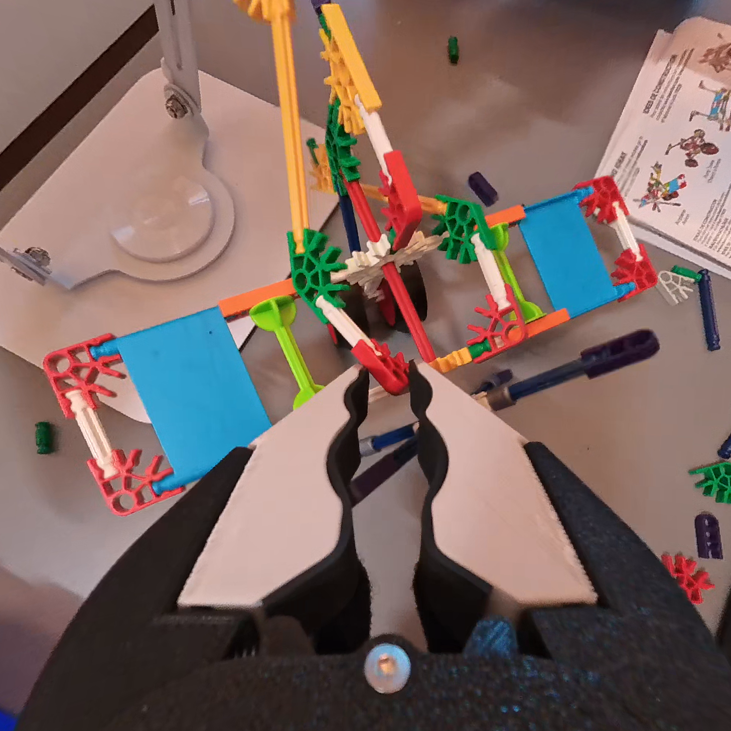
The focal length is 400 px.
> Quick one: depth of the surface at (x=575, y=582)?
5.9 cm
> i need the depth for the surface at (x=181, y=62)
25.9 cm
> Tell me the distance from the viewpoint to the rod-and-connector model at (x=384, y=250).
16.1 cm
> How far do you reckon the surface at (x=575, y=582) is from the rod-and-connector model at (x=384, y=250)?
13.1 cm
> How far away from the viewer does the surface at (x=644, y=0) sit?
34.1 cm
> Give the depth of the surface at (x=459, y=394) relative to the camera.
11.1 cm
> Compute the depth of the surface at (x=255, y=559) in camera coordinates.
6.7 cm
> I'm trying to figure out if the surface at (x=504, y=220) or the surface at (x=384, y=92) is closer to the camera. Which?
the surface at (x=504, y=220)
